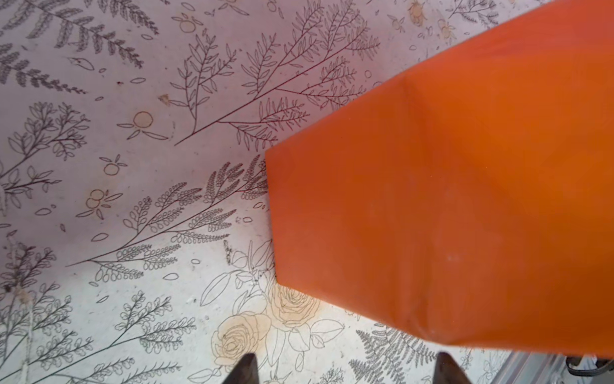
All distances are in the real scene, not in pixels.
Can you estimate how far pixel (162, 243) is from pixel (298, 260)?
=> My estimate is 7 cm.
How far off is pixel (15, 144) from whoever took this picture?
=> It's 16 cm away.
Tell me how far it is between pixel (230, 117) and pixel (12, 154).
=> Estimated: 10 cm.
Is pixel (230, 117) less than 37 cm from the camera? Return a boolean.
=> true
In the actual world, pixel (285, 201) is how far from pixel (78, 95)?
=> 11 cm
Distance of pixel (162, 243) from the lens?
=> About 19 cm.
